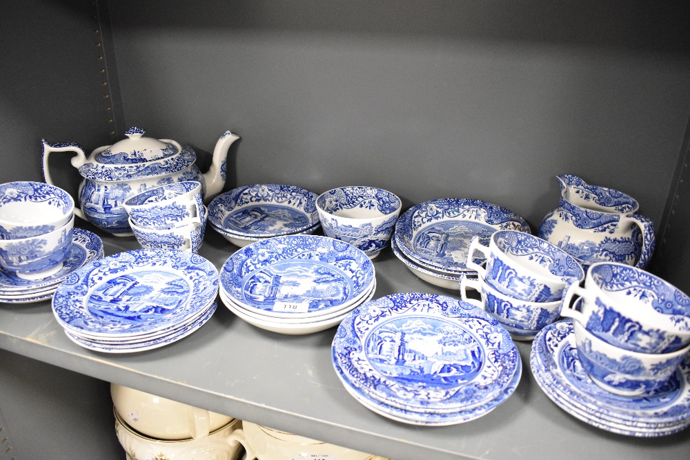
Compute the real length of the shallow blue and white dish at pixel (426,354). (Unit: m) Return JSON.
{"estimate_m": 0.182}
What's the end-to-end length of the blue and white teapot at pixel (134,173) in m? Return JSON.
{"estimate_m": 0.223}
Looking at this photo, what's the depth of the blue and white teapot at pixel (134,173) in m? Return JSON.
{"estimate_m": 0.891}
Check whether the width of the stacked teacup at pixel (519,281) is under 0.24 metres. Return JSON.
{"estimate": true}
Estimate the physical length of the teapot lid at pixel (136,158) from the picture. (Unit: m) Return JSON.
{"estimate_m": 0.144}
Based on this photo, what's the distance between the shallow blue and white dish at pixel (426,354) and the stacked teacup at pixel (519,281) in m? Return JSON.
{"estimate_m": 0.118}
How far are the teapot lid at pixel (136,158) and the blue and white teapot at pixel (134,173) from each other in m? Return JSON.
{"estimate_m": 0.025}
